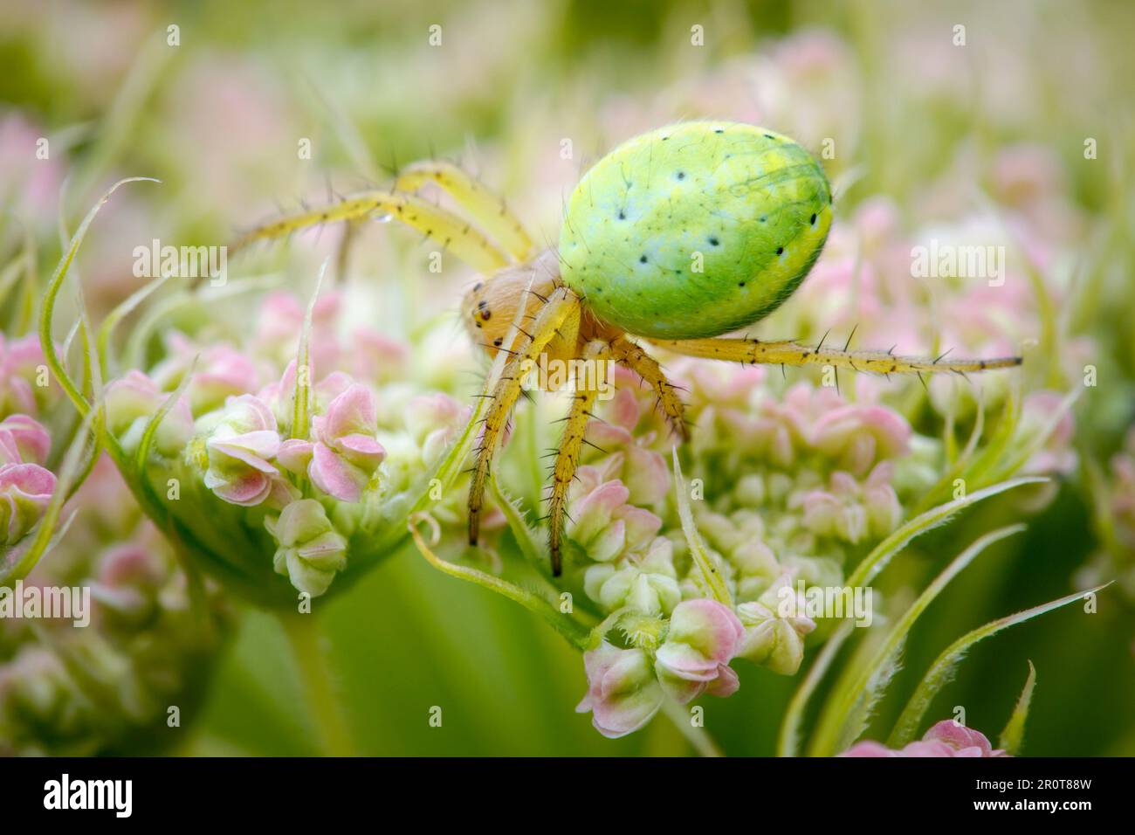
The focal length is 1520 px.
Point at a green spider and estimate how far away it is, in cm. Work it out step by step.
Pixel: (634, 269)
Opposite edges: (242, 241), (1020, 360)
Span in the image = √((1020 - 242)² + (360 - 241)²) = 787 px
True span ≈ 1.4 cm
Depth = focal length × true span / span in the image = 1520 × 1.4 / 787 = 2.7 cm
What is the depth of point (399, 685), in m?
0.033
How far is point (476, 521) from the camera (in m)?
0.026
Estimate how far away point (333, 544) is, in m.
0.025
